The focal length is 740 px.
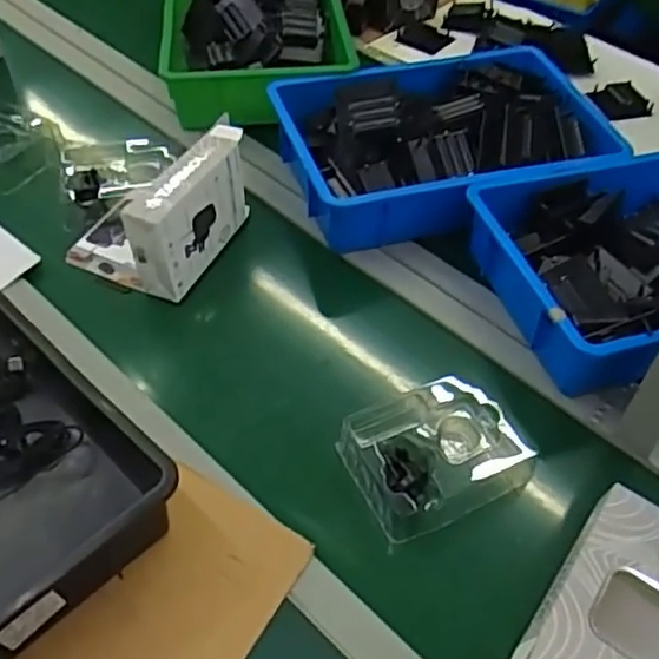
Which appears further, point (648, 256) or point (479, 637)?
point (648, 256)

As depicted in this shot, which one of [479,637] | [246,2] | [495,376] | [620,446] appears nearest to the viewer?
[479,637]

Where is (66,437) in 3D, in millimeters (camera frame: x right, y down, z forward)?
(-251, 103, 708)

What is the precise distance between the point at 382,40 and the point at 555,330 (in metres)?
0.755

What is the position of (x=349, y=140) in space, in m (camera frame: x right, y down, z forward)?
(0.025, -0.235, 0.916)

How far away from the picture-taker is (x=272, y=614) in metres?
0.625

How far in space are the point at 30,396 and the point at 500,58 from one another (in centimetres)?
78.5

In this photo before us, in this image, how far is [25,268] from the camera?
87.6cm

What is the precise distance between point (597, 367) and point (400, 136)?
38.5 cm

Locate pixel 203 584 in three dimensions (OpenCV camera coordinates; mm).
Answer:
(-107, 217, 632)

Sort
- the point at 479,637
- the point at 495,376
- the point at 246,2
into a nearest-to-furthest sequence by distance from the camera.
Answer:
the point at 479,637, the point at 495,376, the point at 246,2

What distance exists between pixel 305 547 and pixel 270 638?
3.26 inches

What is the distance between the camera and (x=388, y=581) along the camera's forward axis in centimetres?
66.5

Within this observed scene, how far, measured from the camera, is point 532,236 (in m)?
0.854

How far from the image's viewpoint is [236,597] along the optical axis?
63.0 centimetres

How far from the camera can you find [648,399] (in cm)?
69.4

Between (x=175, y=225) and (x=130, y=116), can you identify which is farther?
(x=130, y=116)

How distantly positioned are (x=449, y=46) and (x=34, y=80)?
2.323ft

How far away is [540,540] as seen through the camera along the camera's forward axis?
2.237ft

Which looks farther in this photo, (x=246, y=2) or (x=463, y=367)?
(x=246, y=2)

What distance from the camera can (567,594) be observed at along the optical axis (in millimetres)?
608

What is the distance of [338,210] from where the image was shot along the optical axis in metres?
0.860

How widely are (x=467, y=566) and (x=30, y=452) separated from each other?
16.45 inches
